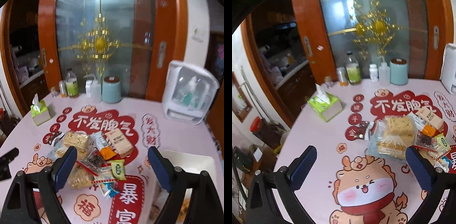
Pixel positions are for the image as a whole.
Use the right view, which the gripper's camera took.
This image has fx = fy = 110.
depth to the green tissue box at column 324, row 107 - 0.397 m
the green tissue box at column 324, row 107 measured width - 0.100 m
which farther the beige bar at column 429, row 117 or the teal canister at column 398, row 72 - the teal canister
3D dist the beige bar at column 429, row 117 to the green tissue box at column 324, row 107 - 0.416 m
